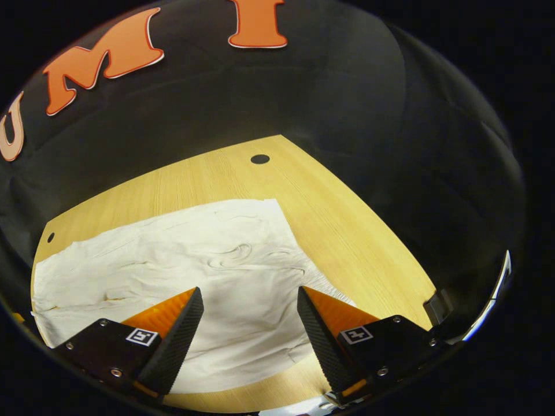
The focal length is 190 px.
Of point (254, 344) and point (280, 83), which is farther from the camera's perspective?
point (280, 83)

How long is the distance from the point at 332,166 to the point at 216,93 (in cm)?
54.7

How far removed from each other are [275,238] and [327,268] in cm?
10.6

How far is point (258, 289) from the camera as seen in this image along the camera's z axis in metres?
0.240

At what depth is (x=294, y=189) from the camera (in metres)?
0.423

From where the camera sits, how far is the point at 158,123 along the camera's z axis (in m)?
0.352

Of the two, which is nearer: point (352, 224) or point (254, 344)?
point (254, 344)

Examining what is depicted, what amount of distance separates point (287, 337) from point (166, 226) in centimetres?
31.2

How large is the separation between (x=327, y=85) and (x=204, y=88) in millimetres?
378

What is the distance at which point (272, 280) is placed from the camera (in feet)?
0.830

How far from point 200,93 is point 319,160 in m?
0.545

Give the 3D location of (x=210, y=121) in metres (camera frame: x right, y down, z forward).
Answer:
(-0.175, -0.276, 0.435)

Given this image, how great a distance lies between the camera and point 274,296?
23.4 cm

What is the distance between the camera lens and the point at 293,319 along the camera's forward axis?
206 millimetres

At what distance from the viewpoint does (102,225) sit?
1.020 feet

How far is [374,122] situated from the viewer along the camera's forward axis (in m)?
0.550

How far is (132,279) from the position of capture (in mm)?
219

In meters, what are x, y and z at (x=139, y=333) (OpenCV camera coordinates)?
(-0.064, 0.072, 0.051)

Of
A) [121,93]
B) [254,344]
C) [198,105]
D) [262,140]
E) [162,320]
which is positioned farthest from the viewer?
[262,140]

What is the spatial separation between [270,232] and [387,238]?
9.57 inches

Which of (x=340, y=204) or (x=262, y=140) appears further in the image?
(x=262, y=140)

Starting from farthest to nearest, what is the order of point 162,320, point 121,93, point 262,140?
point 262,140, point 121,93, point 162,320

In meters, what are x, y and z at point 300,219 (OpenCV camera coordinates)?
(0.046, 0.026, 0.359)
